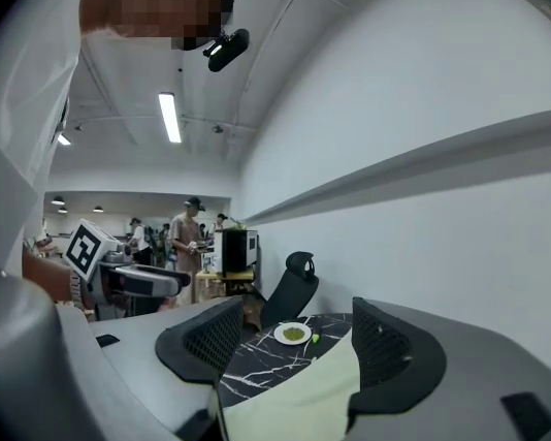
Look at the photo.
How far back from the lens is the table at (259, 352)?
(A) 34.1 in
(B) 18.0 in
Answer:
B
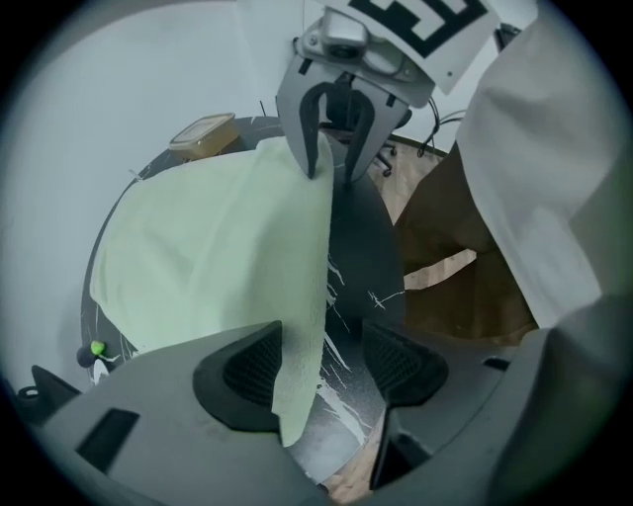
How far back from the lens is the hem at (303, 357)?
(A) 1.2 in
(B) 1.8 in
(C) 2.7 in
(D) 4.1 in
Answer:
D
